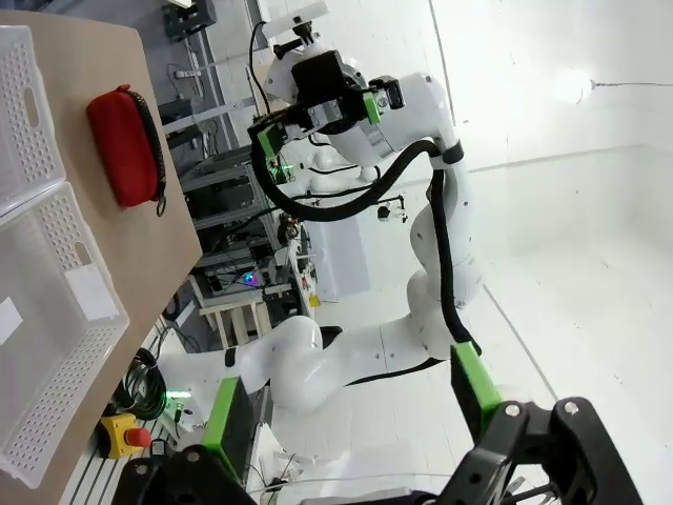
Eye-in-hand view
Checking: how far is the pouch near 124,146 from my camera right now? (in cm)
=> Approximately 55.2 cm.
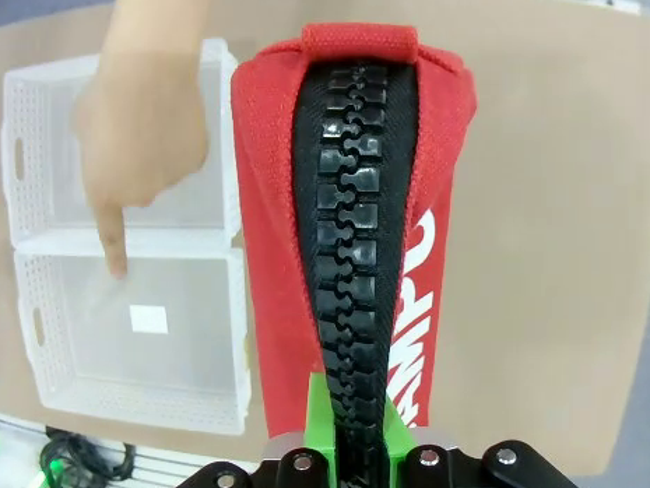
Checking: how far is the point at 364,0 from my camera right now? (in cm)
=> Approximately 50.2 cm.
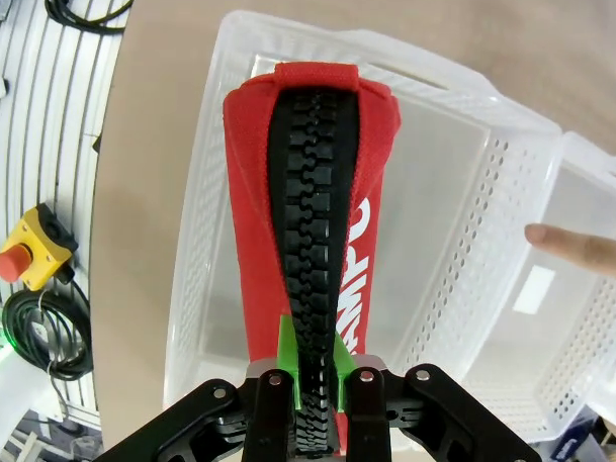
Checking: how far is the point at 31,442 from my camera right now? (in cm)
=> Approximately 150.4 cm.
